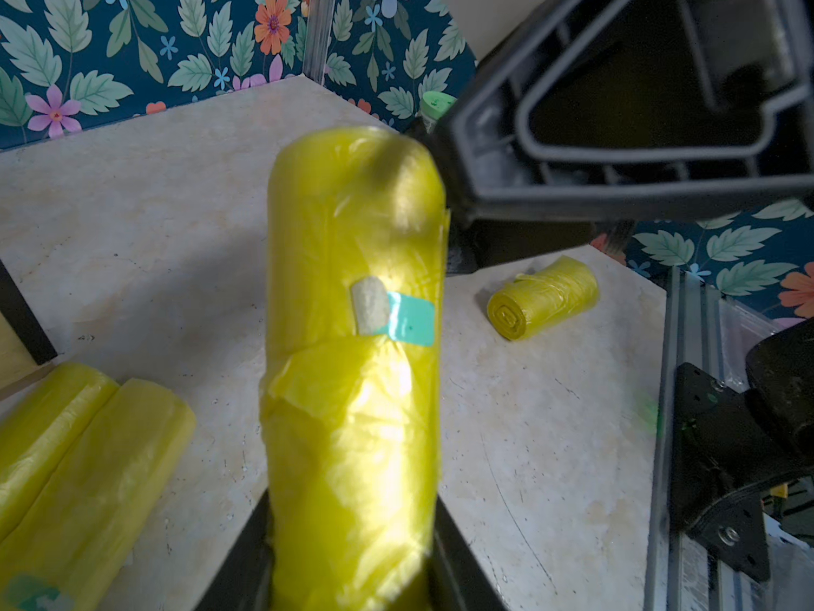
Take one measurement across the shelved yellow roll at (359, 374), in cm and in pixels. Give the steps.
True span ≈ 3.6 cm
Opposite edges: (266, 371), (438, 377)
Span in pixels = √((438 - 266)² + (377 - 371)²) = 172 px
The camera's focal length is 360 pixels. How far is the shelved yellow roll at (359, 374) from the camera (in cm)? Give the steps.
Distance from the camera = focal length × true span / span in pixels = 360 × 3.6 / 172 = 7.5 cm
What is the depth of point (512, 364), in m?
0.379
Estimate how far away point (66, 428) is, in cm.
21.5
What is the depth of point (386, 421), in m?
0.070
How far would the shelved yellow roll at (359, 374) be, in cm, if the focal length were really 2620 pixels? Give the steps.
Distance from the camera = focal length × true span / span in pixels = 2620 × 3.6 / 172 = 54.8 cm
